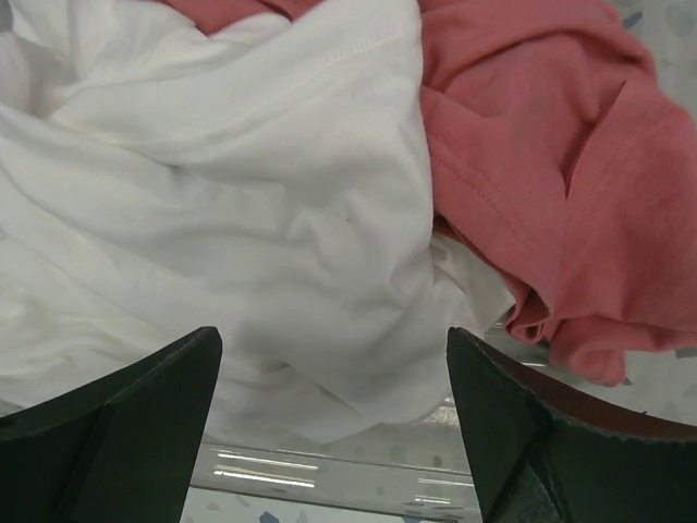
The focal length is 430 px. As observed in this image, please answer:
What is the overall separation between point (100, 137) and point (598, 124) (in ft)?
0.67

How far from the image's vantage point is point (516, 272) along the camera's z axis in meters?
0.16

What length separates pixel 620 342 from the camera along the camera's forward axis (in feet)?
0.63

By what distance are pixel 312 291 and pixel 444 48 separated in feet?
0.37

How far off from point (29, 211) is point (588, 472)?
0.748 feet

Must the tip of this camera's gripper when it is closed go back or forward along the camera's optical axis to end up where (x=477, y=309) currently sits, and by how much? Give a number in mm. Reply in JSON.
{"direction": "forward", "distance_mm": 30}

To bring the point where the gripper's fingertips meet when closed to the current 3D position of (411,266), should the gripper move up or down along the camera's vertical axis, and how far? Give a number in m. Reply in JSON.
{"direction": "up", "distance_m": 0.024}

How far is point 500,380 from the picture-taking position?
0.10 m

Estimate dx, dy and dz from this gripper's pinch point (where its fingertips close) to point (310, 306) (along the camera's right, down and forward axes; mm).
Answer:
(-8, -9, 8)

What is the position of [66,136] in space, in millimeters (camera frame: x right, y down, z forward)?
(-113, -50, 165)

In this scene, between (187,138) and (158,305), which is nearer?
(187,138)

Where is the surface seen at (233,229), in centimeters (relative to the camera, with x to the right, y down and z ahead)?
(-4.6, -1.3, 16.0)

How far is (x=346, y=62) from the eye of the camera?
131 millimetres

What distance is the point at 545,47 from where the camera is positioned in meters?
0.17

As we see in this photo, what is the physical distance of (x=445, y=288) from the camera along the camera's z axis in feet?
0.54

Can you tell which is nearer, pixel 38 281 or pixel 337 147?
pixel 337 147

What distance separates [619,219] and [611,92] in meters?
0.05

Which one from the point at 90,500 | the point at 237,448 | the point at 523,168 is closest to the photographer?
the point at 90,500

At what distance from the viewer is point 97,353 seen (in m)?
0.21

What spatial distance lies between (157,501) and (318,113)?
114 mm

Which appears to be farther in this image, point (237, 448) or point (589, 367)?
point (237, 448)

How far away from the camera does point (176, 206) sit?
167 millimetres

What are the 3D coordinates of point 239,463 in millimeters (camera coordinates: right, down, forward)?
(-72, 123, 261)

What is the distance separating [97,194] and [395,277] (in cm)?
12.6

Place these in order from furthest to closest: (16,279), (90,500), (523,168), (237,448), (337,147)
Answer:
(237,448), (16,279), (523,168), (337,147), (90,500)

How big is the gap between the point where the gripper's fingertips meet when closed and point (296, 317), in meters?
0.02

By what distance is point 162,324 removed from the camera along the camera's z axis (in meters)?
0.18
